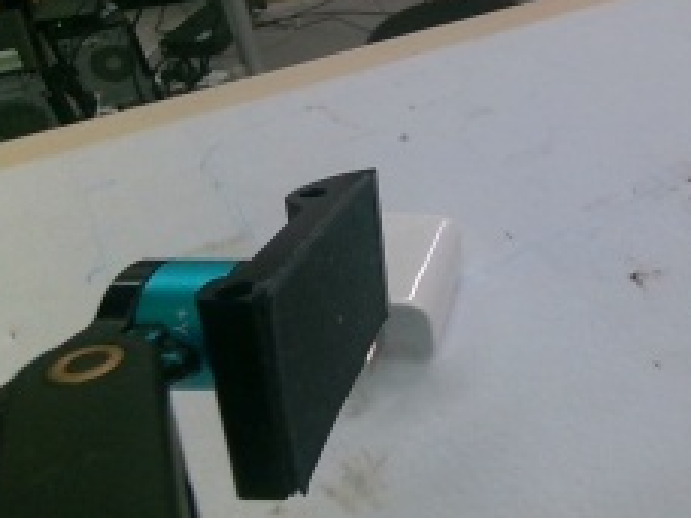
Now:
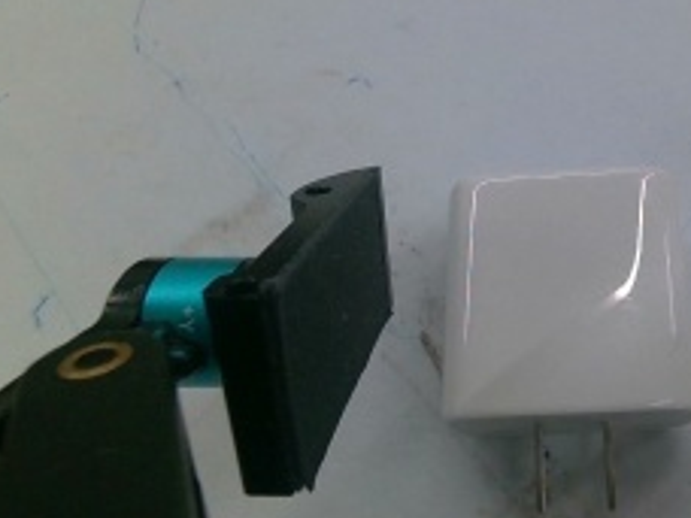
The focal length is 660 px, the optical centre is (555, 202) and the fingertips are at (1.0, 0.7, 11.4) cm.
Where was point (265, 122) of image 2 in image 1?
[258, 204]
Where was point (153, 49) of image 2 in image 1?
[209, 168]
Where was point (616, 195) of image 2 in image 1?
[426, 229]
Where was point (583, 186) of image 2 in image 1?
[410, 226]
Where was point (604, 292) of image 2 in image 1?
[407, 280]
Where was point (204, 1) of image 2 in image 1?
[248, 150]
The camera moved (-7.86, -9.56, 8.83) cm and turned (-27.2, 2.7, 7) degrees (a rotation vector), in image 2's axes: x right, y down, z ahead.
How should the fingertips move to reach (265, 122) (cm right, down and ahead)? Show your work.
In image 1: (258, 204)
Lens distortion: small
With the camera's turn undone = (258, 204) rotated by (27.2, -2.7, -7) degrees = (166, -92)
Disparity in y = -92 − 122 = -214 px
Pixels from centre = -92 − 202 = -294 px
Depth = (focal length × move down − pixels from centre × move ahead) ÷ disparity = (660 × (-9.56) − (-294) × 8.83) ÷ (-214) = (-6309.6 − (-2596.02)) ÷ (-214) = -3713.58 ÷ (-214) = 17.4 cm
Right of the camera = (x − centre x) × depth ÷ focal length = (265 − 555) × 17.4 ÷ 660 = -7.6 cm
Down from the camera = (y − centre y) × depth ÷ focal length = (122 − 202) × 17.4 ÷ 660 = -2.1 cm
From the fingertips = (right, down, depth) − fingertips = (-7.6, -2.1, 17.4) − (1.0, 0.7, 11.4) = (-8.6, -2.8, 6.0) cm
Is that point where the fingertips would close? no
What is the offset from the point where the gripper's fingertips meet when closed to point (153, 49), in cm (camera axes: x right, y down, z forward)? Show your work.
In image 1: (209, 168)
Lens distortion: small
With the camera's turn undone = (209, 168) rotated by (27.2, -2.7, -7) degrees = (93, -130)
Disparity in y = -130 − 49 = -179 px
Pixels from centre = -130 − 202 = -332 px
Depth = (focal length × move down − pixels from centre × move ahead) ÷ disparity = (660 × (-9.56) − (-332) × 8.83) ÷ (-179) = (-6309.6 − (-2931.56)) ÷ (-179) = -3378.04 ÷ (-179) = 18.9 cm
Right of the camera = (x − centre x) × depth ÷ focal length = (153 − 555) × 18.9 ÷ 660 = -11.5 cm
Down from the camera = (y − centre y) × depth ÷ focal length = (49 − 202) × 18.9 ÷ 660 = -4.4 cm
From the fingertips = (right, down, depth) − fingertips = (-11.5, -4.4, 18.9) − (1.0, 0.7, 11.4) = (-12.5, -5.1, 7.5) cm
Is that point where the fingertips would close? no
